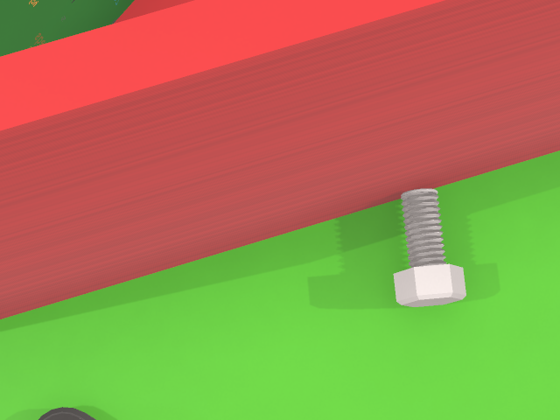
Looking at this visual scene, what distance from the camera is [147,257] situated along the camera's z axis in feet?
1.170

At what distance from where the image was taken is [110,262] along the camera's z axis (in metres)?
0.348

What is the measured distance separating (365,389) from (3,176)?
16.7 cm

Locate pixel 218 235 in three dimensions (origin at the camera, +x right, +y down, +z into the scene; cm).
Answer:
(-1.8, 0.8, 35.7)

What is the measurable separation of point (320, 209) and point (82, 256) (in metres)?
0.076

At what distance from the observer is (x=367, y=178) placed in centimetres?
34.4

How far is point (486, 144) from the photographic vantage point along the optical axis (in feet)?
1.141

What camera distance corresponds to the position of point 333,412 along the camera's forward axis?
0.372 metres

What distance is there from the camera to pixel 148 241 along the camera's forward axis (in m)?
0.336

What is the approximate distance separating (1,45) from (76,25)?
0.039 metres

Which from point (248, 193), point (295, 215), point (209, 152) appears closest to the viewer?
point (209, 152)

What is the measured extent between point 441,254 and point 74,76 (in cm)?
18.0

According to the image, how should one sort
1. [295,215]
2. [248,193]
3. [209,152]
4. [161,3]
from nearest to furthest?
[209,152], [248,193], [295,215], [161,3]

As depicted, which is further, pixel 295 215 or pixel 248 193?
pixel 295 215

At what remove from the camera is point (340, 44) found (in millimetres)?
226

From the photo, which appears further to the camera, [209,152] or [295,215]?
[295,215]

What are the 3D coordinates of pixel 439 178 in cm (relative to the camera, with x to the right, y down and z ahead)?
(5.0, -1.0, 37.3)

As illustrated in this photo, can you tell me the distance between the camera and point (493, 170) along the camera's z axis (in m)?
0.387

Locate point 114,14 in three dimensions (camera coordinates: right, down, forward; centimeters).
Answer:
(-5.4, -6.4, 39.1)

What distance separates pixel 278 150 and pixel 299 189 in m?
0.047

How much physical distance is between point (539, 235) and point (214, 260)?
4.08 inches

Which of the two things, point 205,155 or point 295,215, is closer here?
point 205,155

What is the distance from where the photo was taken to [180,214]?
1.042 ft
